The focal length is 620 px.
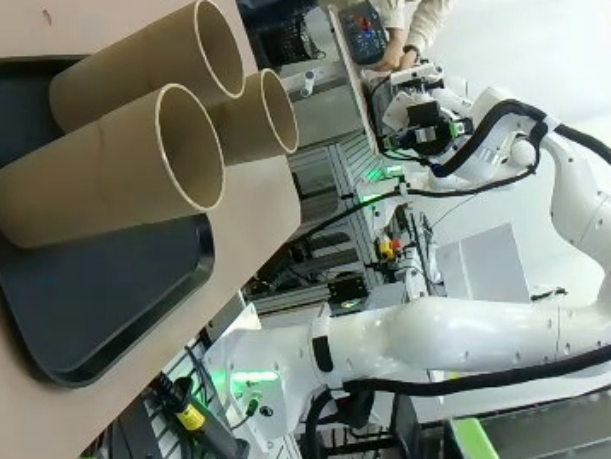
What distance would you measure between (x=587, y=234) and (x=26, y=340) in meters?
0.845

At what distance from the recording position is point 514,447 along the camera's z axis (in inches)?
150.83

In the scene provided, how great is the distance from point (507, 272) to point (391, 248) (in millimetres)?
481

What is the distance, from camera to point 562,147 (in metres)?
0.978

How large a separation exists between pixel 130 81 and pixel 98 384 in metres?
0.248

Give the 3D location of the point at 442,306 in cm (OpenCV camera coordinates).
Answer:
(19.8, 11.1, 87.5)

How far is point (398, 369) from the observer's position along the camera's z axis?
36.53 inches

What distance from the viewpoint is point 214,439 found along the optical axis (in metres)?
0.836

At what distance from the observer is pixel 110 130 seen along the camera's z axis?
36.6cm

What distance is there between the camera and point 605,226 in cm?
90.7

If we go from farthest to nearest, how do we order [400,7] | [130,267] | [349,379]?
[400,7]
[349,379]
[130,267]

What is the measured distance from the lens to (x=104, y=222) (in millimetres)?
393

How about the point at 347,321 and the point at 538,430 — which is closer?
the point at 347,321

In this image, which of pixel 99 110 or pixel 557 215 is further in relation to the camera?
pixel 557 215

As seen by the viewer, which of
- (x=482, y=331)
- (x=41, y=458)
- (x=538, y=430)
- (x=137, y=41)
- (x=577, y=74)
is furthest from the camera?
(x=538, y=430)

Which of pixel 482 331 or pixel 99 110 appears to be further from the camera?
pixel 482 331

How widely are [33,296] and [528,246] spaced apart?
316.6cm

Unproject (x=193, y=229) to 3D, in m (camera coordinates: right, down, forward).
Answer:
(-0.129, 0.000, 0.707)

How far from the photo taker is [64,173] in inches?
14.83

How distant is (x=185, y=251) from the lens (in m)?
0.673

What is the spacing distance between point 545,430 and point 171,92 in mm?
4079

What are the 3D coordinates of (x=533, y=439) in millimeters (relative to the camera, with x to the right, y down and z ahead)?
(1531, 1408, 3809)

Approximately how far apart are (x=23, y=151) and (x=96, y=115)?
0.071 meters
